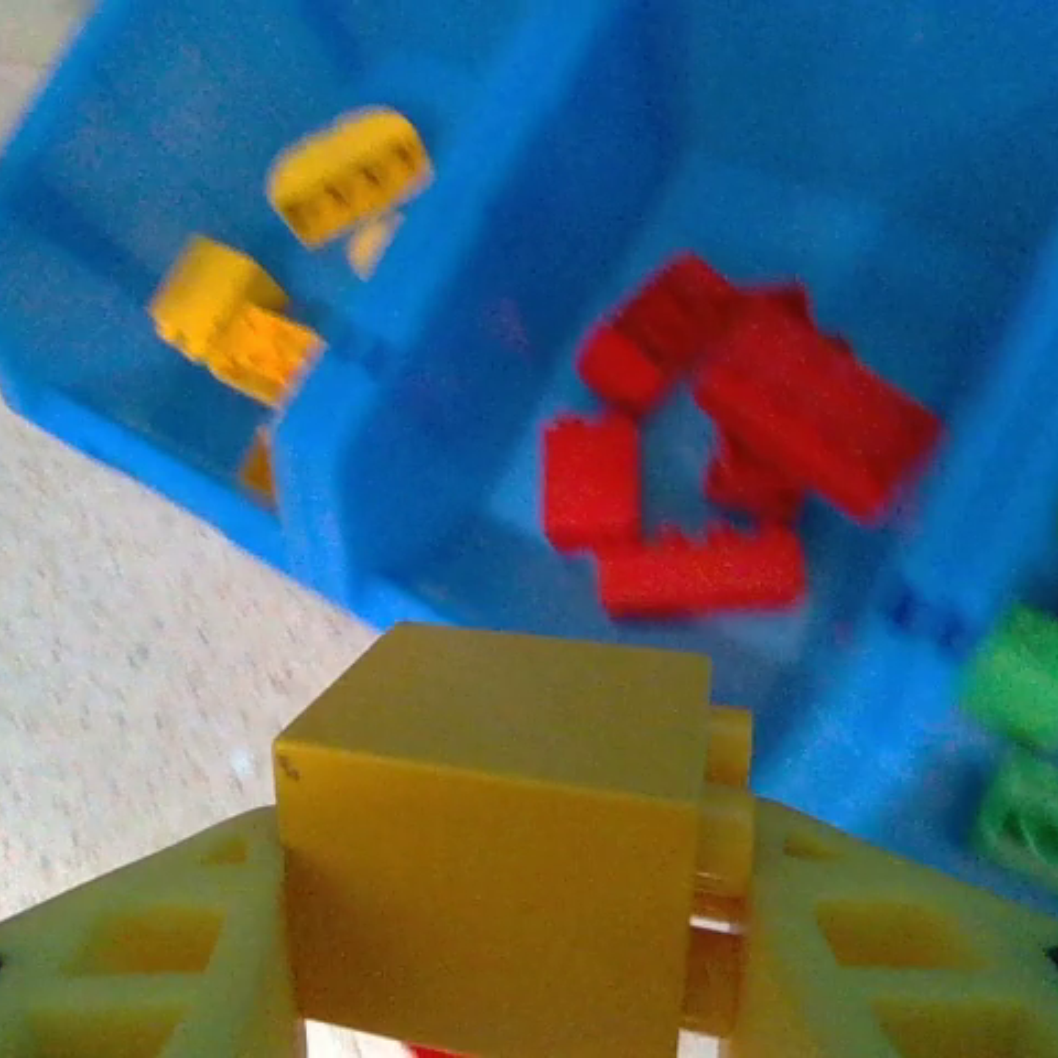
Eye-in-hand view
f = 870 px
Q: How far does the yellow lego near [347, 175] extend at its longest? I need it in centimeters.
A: Probably 6.4 centimeters.
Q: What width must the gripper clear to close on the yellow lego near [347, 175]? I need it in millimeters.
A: About 38 millimeters.
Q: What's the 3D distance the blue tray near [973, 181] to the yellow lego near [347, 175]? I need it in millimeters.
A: It's about 228 millimeters.
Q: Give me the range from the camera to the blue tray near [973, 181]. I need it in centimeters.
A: About 27.9 centimeters from the camera.
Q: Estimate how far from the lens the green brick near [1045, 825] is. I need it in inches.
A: The camera is 9.8 inches from the green brick near [1045, 825].
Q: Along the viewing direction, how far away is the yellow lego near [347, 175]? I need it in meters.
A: Somewhere near 0.345 meters.
